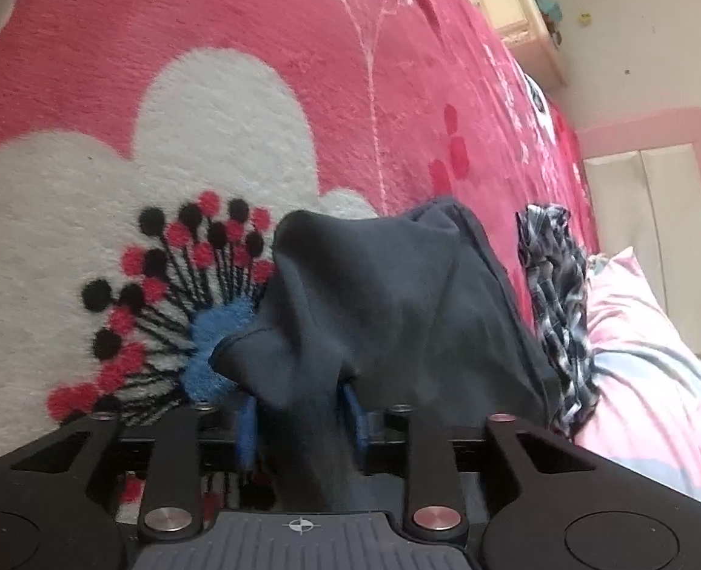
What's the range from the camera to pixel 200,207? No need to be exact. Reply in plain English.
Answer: 17 centimeters, roughly.
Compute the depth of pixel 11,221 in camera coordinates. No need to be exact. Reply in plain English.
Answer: Somewhere near 11 centimeters.
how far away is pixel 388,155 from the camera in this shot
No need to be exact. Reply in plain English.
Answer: Close to 29 centimeters.
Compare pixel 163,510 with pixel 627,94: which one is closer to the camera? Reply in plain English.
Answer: Pixel 163,510 sits closer.
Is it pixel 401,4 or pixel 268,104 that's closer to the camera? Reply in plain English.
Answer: Should be pixel 268,104.
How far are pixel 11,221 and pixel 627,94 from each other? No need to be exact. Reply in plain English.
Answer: Around 154 centimeters.
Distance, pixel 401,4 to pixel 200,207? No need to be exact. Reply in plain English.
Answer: Looks like 29 centimeters.
